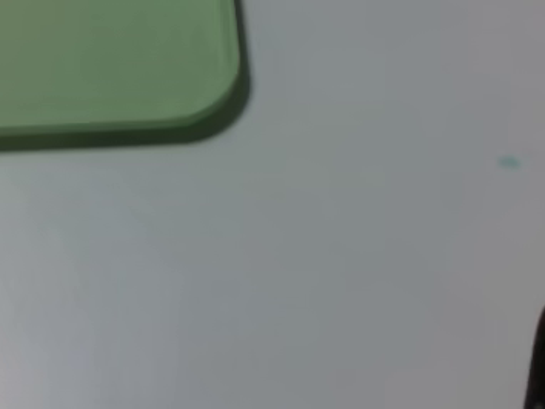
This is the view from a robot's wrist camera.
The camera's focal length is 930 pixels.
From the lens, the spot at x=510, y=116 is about 36 centimeters away.
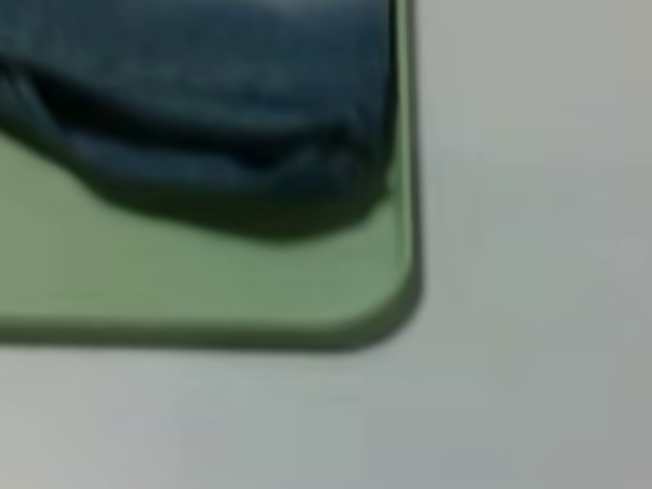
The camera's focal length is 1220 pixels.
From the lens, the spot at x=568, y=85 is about 44 centimeters away.
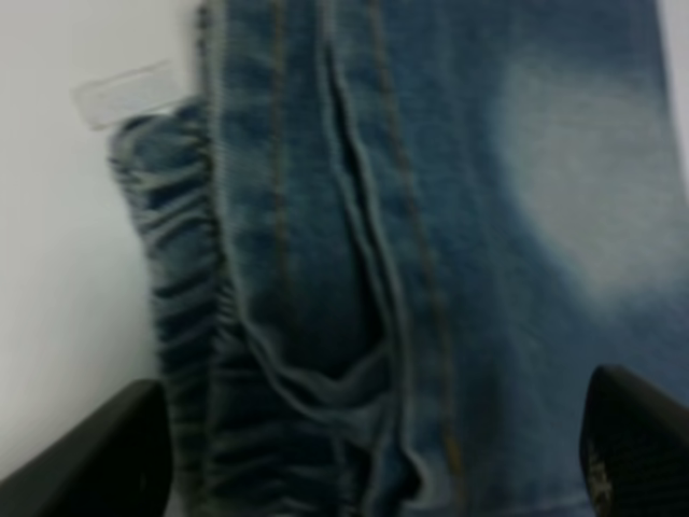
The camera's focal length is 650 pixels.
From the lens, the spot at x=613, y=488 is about 10 centimeters away.
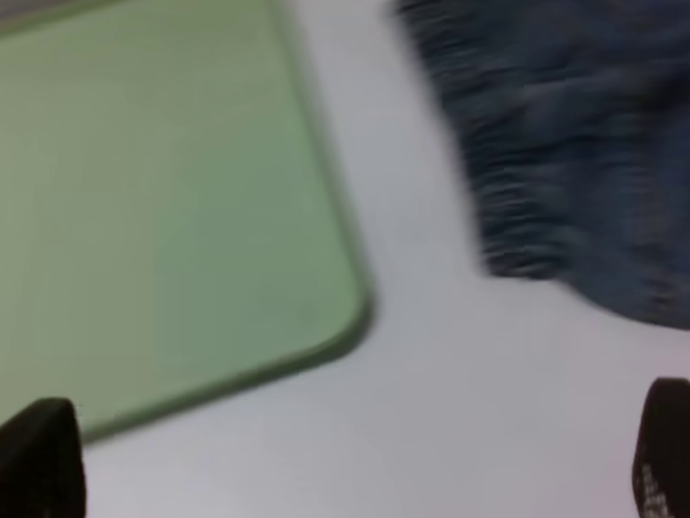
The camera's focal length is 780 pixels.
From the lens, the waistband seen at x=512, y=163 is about 41 centimeters away.
